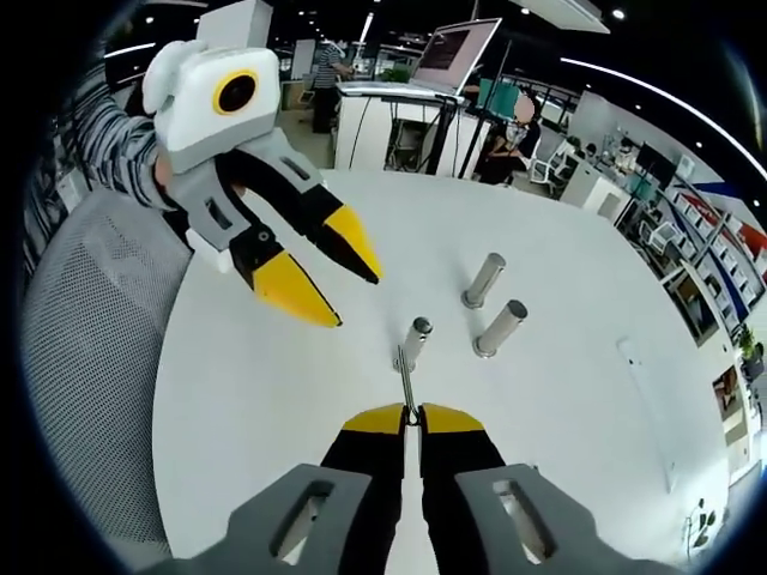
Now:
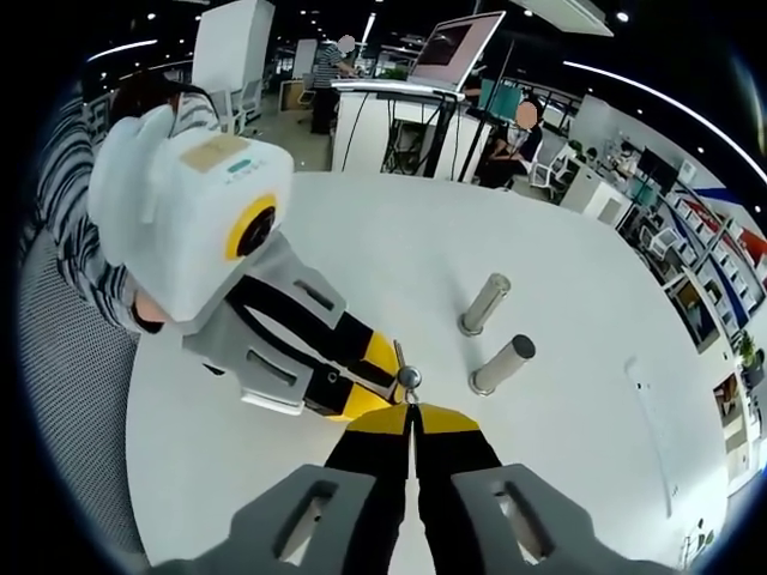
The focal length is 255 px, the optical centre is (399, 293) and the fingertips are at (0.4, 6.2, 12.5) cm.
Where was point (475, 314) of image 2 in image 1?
[476, 289]
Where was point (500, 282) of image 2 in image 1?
[497, 259]
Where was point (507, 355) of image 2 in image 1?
[504, 316]
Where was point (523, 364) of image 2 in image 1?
[518, 325]
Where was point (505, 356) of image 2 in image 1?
[502, 317]
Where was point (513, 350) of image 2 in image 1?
[509, 311]
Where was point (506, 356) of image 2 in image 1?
[503, 317]
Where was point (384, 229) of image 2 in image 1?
[392, 220]
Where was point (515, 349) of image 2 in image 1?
[511, 310]
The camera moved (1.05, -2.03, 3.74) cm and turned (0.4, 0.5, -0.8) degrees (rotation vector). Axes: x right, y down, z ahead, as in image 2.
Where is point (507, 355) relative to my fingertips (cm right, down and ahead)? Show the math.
Same point in image 1: (504, 316)
Lens distortion: too large to triangulate
Depth: about 15.7 cm
Right of the camera: about 7.3 cm
Down from the camera: about 4.2 cm
Offset = (right, down, depth) - fingertips = (7.3, 4.2, 15.7) - (0.4, 6.2, 12.5) = (6.9, -2.0, 3.2) cm
Would closing now pinch that exact spot? no
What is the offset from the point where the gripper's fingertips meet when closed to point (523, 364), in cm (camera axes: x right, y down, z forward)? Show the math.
Same point in image 1: (518, 325)
Lens distortion: too large to triangulate
Depth: about 15.2 cm
Right of the camera: about 8.3 cm
Down from the camera: about 4.8 cm
Offset = (right, down, depth) - fingertips = (8.3, 4.8, 15.2) - (0.4, 6.2, 12.5) = (7.9, -1.4, 2.7) cm
Would closing now pinch that exact spot? no
